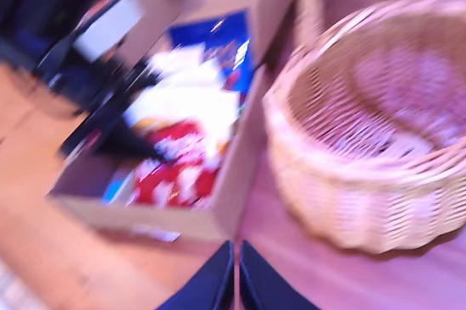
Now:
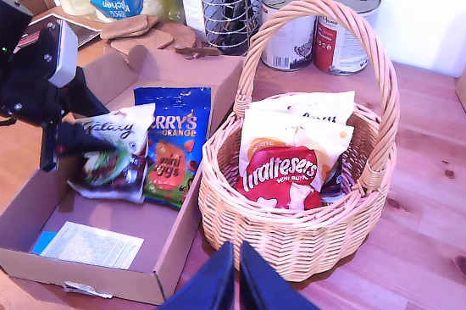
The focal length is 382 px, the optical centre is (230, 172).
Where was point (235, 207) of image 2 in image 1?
[321, 165]
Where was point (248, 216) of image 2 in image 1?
[339, 174]
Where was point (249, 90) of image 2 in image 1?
[320, 11]
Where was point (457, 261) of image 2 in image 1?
out of view
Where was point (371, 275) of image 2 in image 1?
out of view
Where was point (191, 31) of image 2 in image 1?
out of view
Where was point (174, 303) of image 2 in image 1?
on the gripper
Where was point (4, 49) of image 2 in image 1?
moved
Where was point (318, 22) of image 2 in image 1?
out of view
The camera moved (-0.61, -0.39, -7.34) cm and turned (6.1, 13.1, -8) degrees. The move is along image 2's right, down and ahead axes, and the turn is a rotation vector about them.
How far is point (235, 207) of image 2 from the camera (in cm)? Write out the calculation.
Match in image 1: (321, 165)
Lens distortion: small
Without the rotation = (321, 165) rotated by (-6.1, -13.1, 8) degrees = (230, 212)
Parallax in x = 230 - 235 = -5 px, too small to triangulate
Depth ≈ 34.6 cm
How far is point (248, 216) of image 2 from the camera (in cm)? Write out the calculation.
Match in image 1: (339, 174)
Lens distortion: small
Without the rotation = (339, 174) rotated by (-6.1, -13.1, 8) degrees = (245, 223)
Parallax in y = 223 - 216 = 7 px, too small to triangulate
Depth ≈ 33.8 cm
